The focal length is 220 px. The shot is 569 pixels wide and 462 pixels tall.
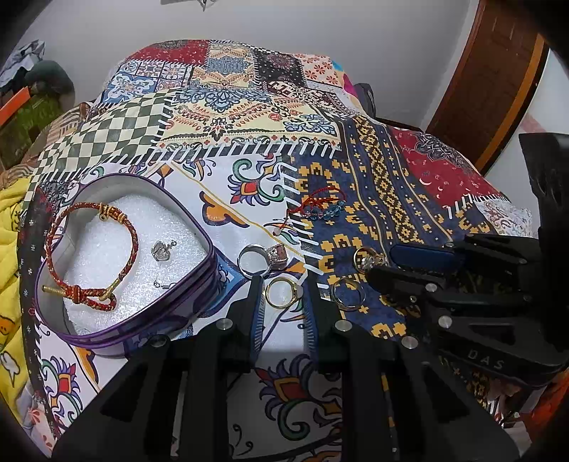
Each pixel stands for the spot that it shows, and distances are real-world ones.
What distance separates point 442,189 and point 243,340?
22.9 centimetres

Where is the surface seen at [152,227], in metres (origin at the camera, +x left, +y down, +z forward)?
(0.070, -0.001, 0.099)

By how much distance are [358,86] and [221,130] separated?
1.517 m

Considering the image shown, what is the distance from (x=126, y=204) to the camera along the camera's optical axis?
0.103 metres

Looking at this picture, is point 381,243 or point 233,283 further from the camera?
point 381,243

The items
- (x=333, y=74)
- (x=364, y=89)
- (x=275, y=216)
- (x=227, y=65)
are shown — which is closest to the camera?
(x=275, y=216)

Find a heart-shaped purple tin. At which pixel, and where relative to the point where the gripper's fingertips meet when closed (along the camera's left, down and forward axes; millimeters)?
(125, 332), offset (64, 7, -68)

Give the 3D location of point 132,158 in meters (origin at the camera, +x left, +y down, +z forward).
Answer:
(0.129, -0.060, 0.144)

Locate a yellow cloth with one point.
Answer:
[11,249]

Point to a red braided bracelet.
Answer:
(133, 235)

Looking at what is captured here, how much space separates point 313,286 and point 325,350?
45mm

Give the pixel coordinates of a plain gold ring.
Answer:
[281,293]

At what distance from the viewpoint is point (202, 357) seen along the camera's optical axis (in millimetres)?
58

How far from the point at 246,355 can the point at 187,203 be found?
0.357 feet

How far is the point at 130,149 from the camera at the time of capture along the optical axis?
147 mm

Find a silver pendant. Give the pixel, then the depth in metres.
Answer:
(161, 251), 0.092 metres

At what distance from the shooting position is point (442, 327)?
7.1cm

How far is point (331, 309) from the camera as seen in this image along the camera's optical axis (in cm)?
9.2

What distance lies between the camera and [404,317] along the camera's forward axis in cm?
11.2

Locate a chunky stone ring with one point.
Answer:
(278, 256)

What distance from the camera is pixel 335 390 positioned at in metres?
0.084

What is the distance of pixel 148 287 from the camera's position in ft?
0.263

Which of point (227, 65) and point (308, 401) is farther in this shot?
point (227, 65)
